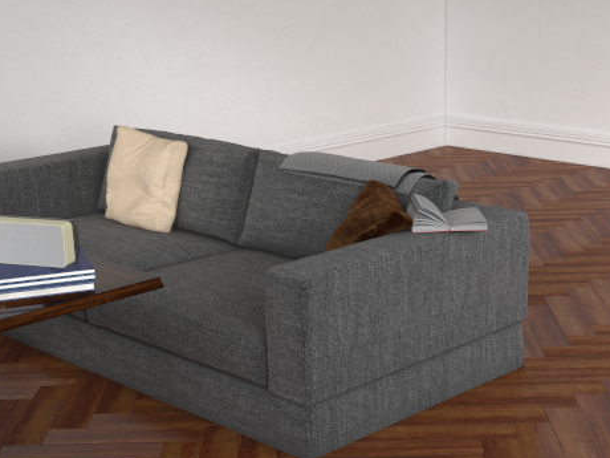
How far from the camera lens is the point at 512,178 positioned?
27.4ft

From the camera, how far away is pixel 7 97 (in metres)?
6.93

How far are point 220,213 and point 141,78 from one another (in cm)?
242

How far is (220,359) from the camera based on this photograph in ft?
13.7

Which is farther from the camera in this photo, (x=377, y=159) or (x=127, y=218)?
(x=377, y=159)

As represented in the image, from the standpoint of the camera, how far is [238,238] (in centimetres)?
535

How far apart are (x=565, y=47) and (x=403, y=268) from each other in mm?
5069

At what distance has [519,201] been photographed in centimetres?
766

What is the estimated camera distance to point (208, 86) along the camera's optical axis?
26.0 feet

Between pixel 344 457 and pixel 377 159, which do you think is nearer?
pixel 344 457

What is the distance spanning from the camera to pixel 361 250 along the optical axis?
4089 mm

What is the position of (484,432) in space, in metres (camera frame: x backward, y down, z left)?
(-4.13, 0.72, -0.64)

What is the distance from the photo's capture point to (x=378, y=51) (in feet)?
29.6

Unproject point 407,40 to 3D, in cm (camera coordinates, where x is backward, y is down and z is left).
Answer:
(-923, -145, -80)

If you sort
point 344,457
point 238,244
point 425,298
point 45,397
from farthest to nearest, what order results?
point 238,244
point 45,397
point 425,298
point 344,457

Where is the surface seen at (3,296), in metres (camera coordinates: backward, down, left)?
(-3.29, 0.19, 0.84)

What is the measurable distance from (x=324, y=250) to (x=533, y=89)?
15.7 ft

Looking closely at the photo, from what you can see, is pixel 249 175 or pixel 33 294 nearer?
pixel 33 294

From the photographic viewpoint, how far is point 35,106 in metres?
7.06

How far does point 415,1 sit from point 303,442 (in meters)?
5.89

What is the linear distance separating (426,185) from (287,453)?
1.23 m

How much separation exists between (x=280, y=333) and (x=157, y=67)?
13.3ft

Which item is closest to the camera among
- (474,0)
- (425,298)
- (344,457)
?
(344,457)
